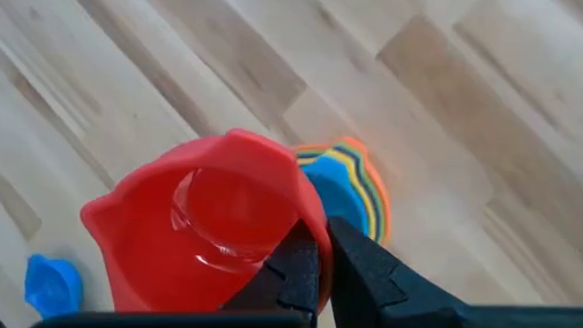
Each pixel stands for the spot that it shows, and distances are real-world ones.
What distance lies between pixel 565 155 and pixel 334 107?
14.4 centimetres

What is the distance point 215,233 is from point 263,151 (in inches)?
1.52

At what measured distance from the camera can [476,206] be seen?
0.797 ft

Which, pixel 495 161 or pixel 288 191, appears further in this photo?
pixel 495 161

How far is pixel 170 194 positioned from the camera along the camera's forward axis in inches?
4.51

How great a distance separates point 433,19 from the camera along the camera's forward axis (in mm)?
235

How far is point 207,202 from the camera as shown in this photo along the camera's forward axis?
11.7cm

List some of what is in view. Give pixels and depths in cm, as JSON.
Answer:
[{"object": "pink-red measuring cup", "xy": [200, 231], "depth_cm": 12.1}]

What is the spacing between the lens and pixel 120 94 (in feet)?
1.011

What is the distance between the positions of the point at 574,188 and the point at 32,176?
0.434 m

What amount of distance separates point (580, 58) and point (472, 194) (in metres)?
0.098

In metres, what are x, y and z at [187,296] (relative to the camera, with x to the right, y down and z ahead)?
(-0.031, 0.040, 0.111)

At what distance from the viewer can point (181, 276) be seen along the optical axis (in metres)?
0.114

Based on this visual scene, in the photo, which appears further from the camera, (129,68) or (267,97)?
(129,68)

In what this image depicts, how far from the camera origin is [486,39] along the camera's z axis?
228 mm

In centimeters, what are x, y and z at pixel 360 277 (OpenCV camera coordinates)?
(1.3, 2.1, 6.8)

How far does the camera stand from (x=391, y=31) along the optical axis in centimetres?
24.3

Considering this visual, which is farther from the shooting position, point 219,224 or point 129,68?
point 129,68
